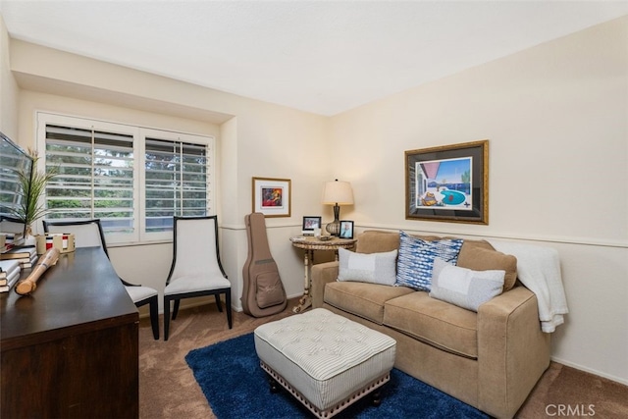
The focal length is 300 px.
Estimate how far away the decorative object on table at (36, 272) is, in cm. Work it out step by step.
Edges: (58, 249), (19, 294)
Actual size ≈ 22.2 cm
Size in the image = √((58 − 19)² + (294 − 249)²) = 60 px
Depth = focal length × actual size / size in the image = 300 × 22.2 / 60 = 111.0 cm
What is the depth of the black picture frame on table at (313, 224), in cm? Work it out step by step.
Edges: (311, 215), (311, 235)
Actual size ≈ 25.0 cm
Size in the image = 235 − 215 = 20 px
Depth = focal length × actual size / size in the image = 300 × 25.0 / 20 = 375.0 cm
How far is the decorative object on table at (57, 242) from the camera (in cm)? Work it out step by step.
Edges: (36, 244), (74, 242)
Actual size ≈ 26.1 cm
Size in the image = √((74 − 36)² + (244 − 242)²) = 38 px
Depth = focal length × actual size / size in the image = 300 × 26.1 / 38 = 206.1 cm
